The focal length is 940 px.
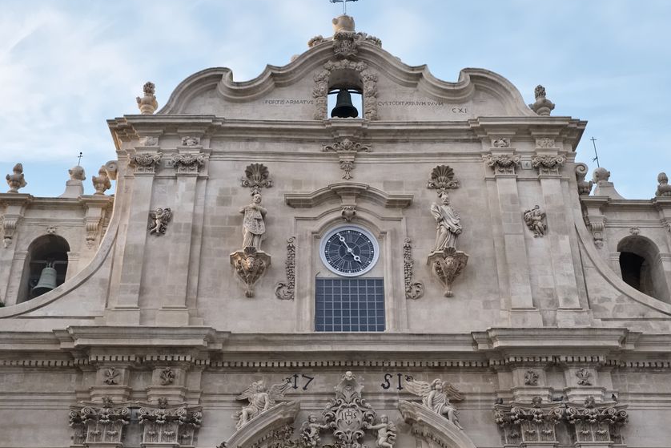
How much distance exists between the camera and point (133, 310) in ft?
64.7

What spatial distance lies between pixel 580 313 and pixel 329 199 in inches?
241

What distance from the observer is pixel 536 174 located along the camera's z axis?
21.9 m

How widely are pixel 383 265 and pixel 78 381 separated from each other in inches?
273

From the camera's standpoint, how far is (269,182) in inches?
859

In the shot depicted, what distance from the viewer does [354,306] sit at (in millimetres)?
20480

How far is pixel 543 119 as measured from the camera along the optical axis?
73.0ft

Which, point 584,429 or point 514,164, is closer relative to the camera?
point 584,429

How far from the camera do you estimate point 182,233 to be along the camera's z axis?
68.6 ft

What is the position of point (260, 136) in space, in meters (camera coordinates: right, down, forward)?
(-1.80, -2.10, 22.53)

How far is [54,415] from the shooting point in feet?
61.4

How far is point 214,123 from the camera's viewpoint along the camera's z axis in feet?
73.3

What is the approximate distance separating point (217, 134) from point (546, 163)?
7.82m

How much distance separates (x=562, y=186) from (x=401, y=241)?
13.3ft

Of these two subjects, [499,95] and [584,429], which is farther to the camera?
[499,95]

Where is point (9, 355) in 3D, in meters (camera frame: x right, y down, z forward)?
(-6.65, 2.68, 19.22)

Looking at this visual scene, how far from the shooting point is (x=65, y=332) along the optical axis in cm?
1900

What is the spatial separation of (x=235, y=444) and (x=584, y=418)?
6830mm

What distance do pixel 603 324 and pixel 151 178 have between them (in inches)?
416

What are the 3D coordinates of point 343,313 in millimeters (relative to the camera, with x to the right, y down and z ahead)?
(166, 1948, 20375)
